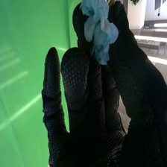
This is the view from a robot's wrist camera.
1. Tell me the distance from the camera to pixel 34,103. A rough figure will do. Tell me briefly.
Estimated at 78 cm.
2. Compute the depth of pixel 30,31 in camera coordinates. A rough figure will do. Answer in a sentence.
The camera is 67 cm from pixel 30,31.
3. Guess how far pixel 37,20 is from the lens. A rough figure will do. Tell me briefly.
Depth: 69 cm.
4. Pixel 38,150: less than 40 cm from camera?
nope
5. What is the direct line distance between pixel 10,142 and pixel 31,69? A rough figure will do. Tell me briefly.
Around 39 cm.
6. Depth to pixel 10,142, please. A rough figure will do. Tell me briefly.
About 71 cm from the camera.
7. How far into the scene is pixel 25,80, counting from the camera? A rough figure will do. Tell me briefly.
Roughly 70 cm from the viewpoint.
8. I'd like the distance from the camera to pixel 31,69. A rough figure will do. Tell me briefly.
About 72 cm from the camera.
